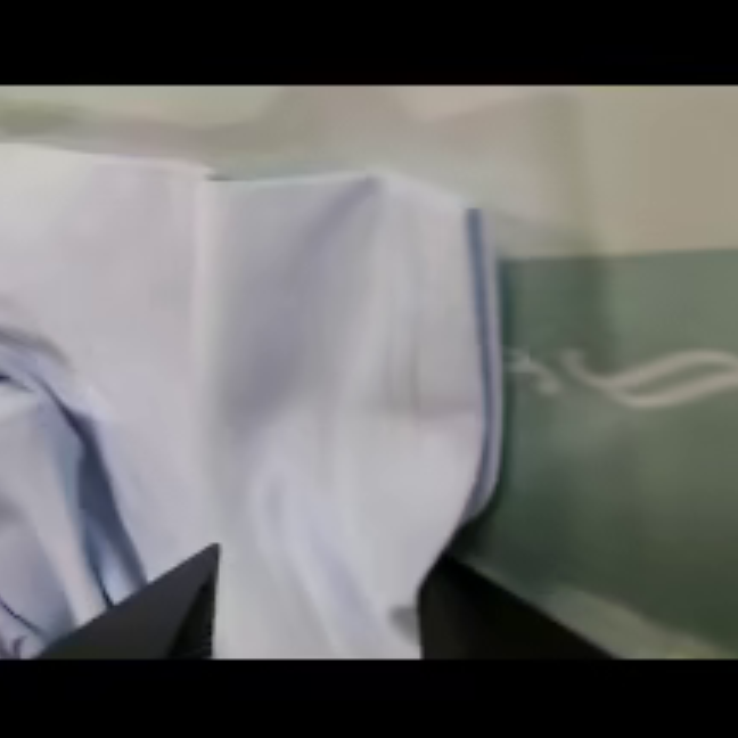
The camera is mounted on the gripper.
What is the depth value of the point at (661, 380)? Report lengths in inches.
4.0 in, roughly.

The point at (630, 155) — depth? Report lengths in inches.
3.6 in or so.

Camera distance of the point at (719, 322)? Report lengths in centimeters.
It's 9.5 cm away.

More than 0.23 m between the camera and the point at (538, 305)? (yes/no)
No.

